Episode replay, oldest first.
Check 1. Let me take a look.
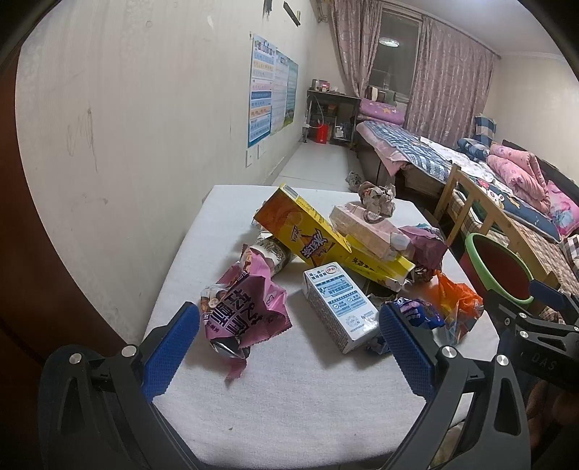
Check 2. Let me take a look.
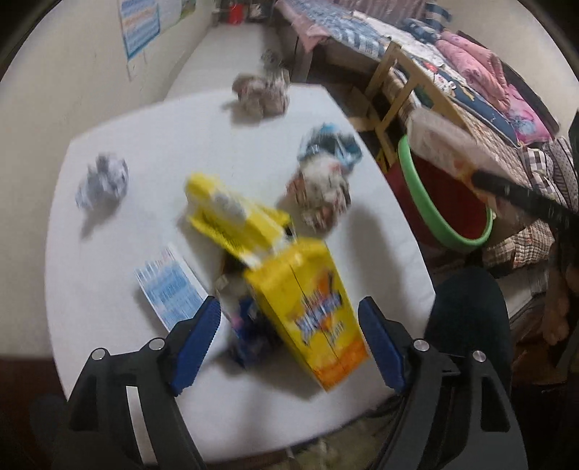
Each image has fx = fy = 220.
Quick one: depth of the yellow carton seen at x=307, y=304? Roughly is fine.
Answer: about 15 centimetres
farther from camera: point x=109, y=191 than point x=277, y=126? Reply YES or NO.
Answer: NO
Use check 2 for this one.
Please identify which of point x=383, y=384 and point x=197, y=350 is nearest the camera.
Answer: point x=197, y=350
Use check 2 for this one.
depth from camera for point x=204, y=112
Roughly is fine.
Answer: about 30 centimetres
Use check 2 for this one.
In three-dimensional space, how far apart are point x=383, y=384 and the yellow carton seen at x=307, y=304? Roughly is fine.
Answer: about 17 centimetres
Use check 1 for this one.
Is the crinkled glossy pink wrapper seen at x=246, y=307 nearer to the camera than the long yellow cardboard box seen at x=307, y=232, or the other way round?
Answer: the crinkled glossy pink wrapper
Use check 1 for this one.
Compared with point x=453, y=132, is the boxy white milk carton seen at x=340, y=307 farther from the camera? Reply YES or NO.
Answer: NO
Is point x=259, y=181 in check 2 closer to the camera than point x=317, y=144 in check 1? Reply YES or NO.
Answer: YES
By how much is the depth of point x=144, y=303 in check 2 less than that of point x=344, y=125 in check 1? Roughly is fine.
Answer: 244 centimetres
